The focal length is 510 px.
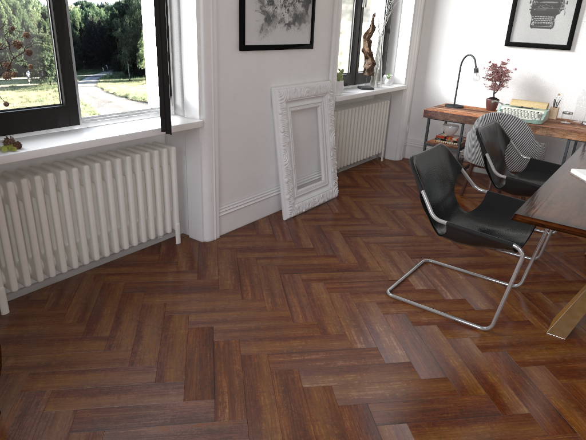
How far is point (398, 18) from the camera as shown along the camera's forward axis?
225 inches

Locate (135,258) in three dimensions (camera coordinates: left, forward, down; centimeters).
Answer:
(108, 348, 19)

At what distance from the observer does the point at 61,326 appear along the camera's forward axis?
8.85ft

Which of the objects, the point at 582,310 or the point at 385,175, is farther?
the point at 385,175

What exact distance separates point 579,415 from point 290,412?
128 cm

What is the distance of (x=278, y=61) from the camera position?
3921 millimetres

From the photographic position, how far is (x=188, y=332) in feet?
8.88

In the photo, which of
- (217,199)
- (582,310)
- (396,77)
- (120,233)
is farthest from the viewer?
(396,77)

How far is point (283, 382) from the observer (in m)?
2.36

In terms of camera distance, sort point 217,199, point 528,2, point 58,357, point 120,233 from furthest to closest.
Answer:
point 528,2
point 217,199
point 120,233
point 58,357

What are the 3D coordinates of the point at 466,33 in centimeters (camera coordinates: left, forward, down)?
(-190, 557, -216)

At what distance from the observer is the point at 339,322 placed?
9.35 ft

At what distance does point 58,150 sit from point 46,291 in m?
0.90

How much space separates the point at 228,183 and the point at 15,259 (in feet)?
5.08

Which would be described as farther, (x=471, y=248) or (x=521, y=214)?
(x=471, y=248)

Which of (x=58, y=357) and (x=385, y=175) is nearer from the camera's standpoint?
(x=58, y=357)

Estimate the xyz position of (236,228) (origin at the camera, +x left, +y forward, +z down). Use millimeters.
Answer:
(448, 4034, -18)

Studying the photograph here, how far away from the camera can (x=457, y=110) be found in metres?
5.31

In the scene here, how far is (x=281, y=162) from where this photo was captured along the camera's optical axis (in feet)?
13.5

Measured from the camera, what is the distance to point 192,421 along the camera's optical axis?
6.94 feet

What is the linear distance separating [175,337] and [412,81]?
4499 millimetres

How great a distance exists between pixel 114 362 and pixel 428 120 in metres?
4.10

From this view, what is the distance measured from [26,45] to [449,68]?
179 inches
